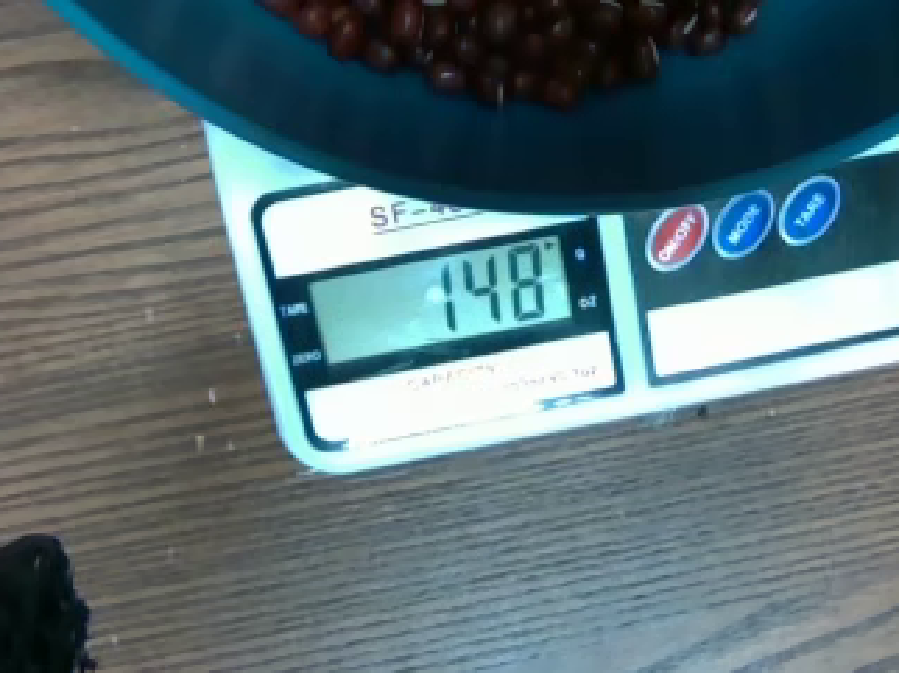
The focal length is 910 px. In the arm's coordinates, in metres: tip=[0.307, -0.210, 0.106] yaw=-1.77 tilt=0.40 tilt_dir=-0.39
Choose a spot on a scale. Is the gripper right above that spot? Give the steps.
Scale: at (462, 328)
Going straight down, the gripper lands at: (484, 397)
Error right in the image ~ -0.005 m
Error up in the image ~ 0.015 m
Image right, in the arm's axes = (cos(yaw), sin(yaw)) = (cos(-1.77), sin(-1.77)) = (-0.198, -0.980)
Image up, in the arm's axes = (-sin(yaw), cos(yaw)) = (0.980, -0.198)
Move = error right * image right + error up * image up = -0.005 * (-0.198, -0.980) + 0.015 * (0.980, -0.198) = (0.016, 0.002) m
Target = tip + move = (0.307, -0.210) + (0.016, 0.002) = (0.323, -0.208) m
Distance to move = sqrt(0.016**2 + 0.002**2) = 0.016 m
Lined up (within 0.02 m)? 0.016 < 0.02, so yes
